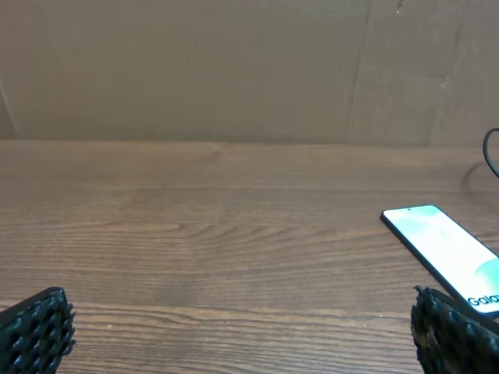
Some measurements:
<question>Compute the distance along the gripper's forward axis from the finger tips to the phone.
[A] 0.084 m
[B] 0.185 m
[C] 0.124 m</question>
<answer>[B] 0.185 m</answer>
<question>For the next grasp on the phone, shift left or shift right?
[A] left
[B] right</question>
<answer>[B] right</answer>
